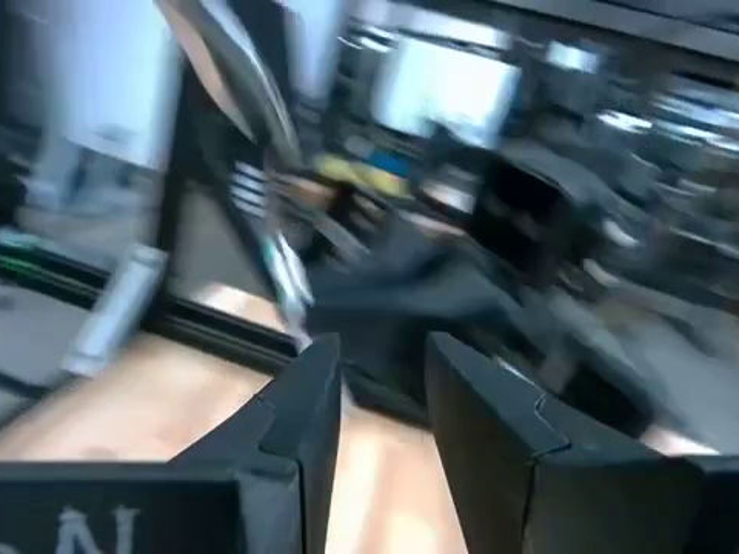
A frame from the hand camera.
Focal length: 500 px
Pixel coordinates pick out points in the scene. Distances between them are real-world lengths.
Measure how far point (428, 459) and point (173, 340) are from each other.
Around 12.7 inches.
Can you tell how far point (422, 254) is from the camera?
Around 8.7 inches.
For my depth test, please say which of point (719, 343) and point (456, 79) is the farther object.
Point (719, 343).
Estimate the distance from the camera to point (256, 465).
Around 2.2 inches.
If you stretched a string from point (719, 343) straight to point (422, 254), how long would it be?
Around 177.6 inches.
How far back from the lens is point (173, 340)?
Around 23.1 inches.
depth of point (625, 522)
Around 1.9 inches.
